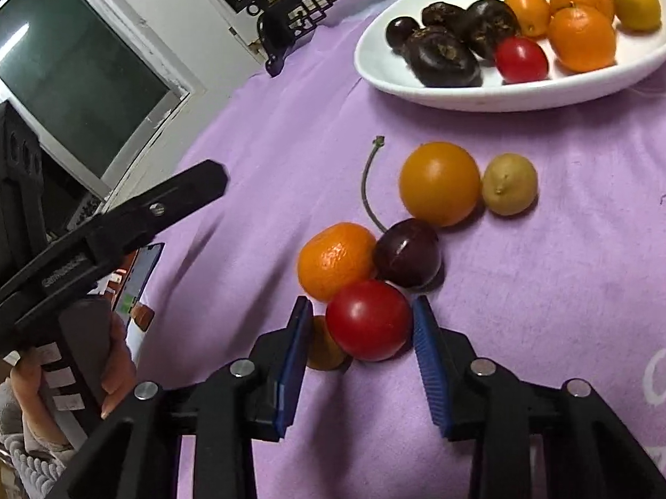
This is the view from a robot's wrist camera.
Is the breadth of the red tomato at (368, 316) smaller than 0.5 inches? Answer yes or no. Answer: no
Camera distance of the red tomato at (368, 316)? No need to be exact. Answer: 11 centimetres
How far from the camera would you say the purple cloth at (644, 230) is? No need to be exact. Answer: 9 centimetres
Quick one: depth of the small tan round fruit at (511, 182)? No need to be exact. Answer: 12 centimetres
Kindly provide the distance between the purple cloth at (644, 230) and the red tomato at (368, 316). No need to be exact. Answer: 11 centimetres
